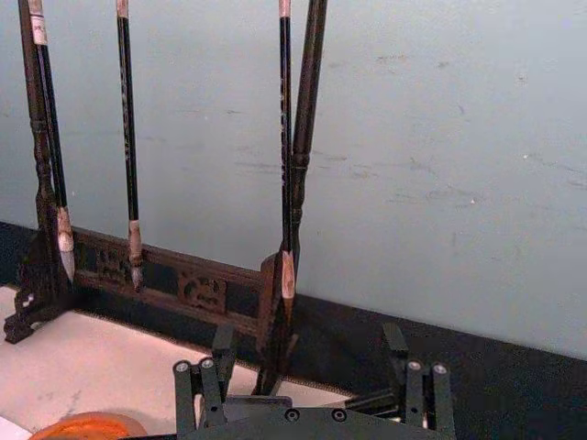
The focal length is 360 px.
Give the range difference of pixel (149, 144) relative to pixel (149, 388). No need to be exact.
7 inches.
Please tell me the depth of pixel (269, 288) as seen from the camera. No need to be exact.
11 inches.
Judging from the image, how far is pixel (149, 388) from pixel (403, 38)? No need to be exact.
16 inches.
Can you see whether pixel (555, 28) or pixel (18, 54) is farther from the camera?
Pixel (18, 54).
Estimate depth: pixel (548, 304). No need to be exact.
15 inches.
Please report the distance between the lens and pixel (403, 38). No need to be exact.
14 inches.
